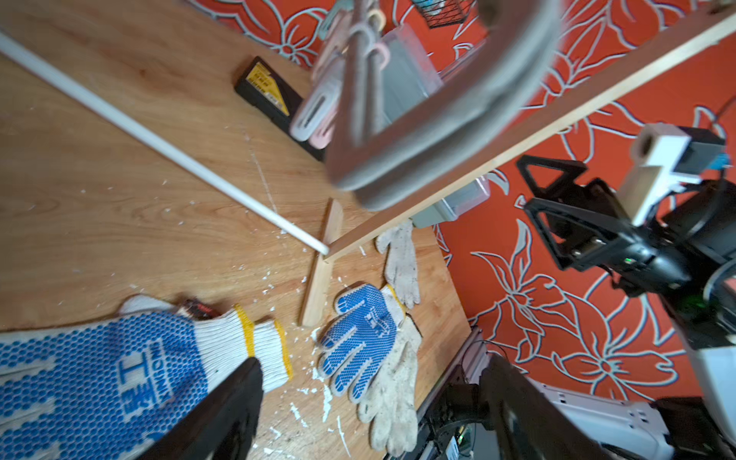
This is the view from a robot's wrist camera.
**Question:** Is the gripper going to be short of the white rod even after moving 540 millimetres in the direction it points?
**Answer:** nope

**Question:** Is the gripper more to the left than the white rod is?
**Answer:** nope

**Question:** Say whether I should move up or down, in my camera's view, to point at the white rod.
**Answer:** up

